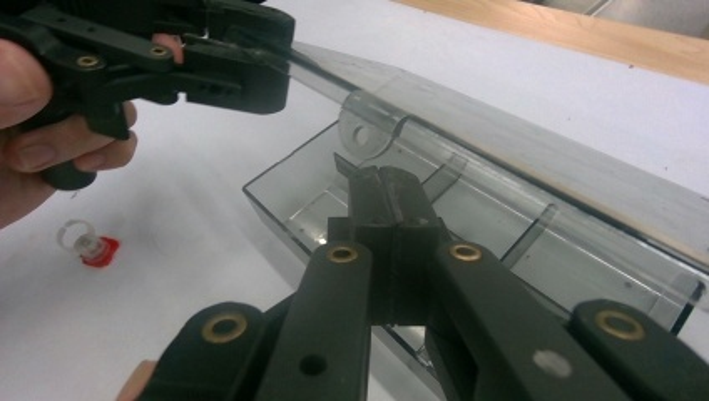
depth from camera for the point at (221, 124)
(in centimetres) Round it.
It's roughly 31cm from the lens.

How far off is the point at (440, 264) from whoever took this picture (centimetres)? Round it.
7cm.

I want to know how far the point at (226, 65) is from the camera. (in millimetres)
About 137mm from the camera.

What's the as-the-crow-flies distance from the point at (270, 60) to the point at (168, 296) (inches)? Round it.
They're about 6in apart.

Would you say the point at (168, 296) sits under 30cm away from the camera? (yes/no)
Yes

